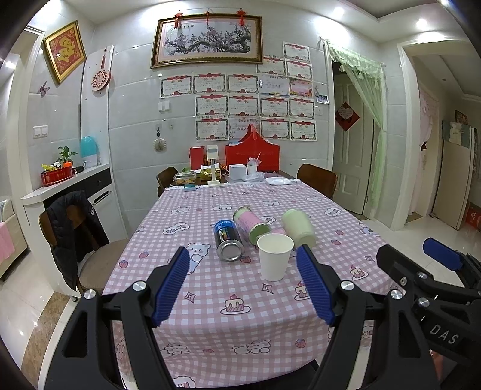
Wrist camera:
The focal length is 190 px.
<question>Give me the width of the white paper cup at [274, 247], please. Spell it out.</question>
<answer>six centimetres</answer>
